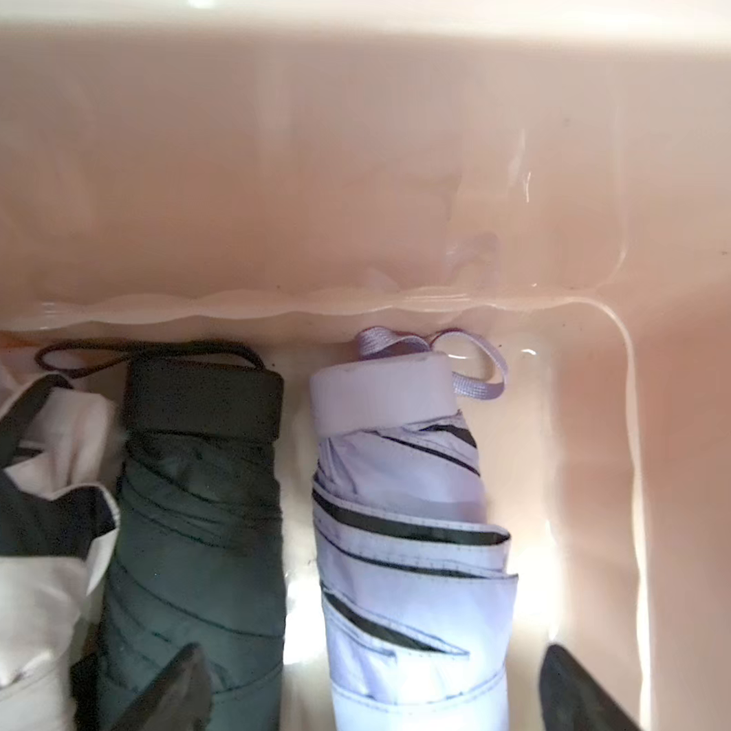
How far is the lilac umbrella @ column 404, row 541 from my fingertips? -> 5.8 cm
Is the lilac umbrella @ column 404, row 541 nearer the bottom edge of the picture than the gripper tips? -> no
